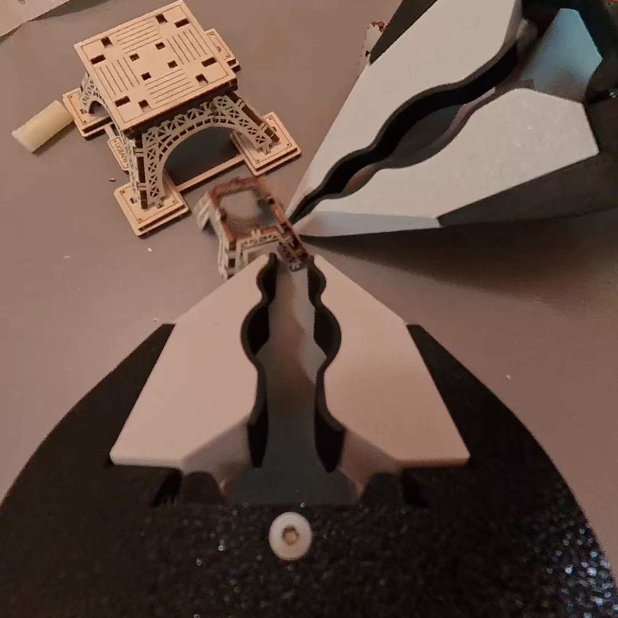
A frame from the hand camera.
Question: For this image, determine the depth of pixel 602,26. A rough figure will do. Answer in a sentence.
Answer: In this image, the depth of pixel 602,26 is roughly 0.09 m.

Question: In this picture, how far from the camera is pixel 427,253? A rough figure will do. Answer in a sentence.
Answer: The estimated depth of pixel 427,253 from the camera is 0.16 m.

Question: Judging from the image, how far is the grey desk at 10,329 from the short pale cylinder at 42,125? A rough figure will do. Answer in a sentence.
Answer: The actual distance between the grey desk at 10,329 and the short pale cylinder at 42,125 is close to 0.09 m.

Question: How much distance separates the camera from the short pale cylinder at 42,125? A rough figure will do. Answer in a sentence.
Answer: The short pale cylinder at 42,125 lies at roughly 0.15 m from the camera.

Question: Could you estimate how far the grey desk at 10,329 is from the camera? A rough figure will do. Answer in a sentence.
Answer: In this image, the depth of the grey desk at 10,329 is roughly 0.14 m.

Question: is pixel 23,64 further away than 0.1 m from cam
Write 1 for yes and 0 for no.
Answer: 1

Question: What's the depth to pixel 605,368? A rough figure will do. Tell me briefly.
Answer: The depth at pixel 605,368 is 0.15 m.

